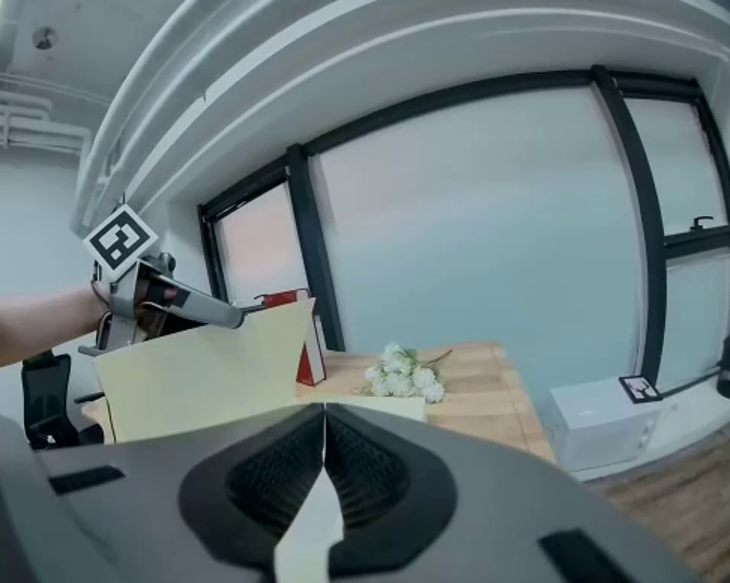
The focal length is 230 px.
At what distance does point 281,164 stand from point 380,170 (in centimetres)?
57.1

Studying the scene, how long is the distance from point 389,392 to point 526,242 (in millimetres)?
890

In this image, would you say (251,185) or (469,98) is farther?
(251,185)

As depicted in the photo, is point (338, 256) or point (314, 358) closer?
point (314, 358)

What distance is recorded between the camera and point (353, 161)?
108.9 cm

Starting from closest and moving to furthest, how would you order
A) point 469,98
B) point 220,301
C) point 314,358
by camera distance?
point 220,301 < point 314,358 < point 469,98

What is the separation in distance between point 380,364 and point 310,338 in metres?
0.200

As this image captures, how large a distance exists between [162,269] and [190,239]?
1.523 m

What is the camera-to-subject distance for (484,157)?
906mm

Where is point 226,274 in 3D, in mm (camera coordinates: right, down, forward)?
(-1015, -129, 1467)

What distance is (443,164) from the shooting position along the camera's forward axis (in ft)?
3.166

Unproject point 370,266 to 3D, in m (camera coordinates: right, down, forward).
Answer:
(0.028, -0.124, 1.145)

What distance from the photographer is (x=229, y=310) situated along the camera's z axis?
0.686 feet

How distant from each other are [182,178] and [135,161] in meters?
0.313

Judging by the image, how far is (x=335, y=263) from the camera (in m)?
1.204

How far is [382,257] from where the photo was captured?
43.94 inches

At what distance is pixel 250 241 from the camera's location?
53.23 inches

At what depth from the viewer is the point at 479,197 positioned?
94.1cm

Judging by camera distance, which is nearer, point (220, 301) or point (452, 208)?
point (220, 301)

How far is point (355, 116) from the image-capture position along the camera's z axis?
3.206 feet

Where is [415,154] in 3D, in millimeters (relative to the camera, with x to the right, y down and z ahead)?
(256, -648, 994)

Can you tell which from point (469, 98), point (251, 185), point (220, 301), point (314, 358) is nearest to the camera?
point (220, 301)

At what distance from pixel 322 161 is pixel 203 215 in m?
1.003
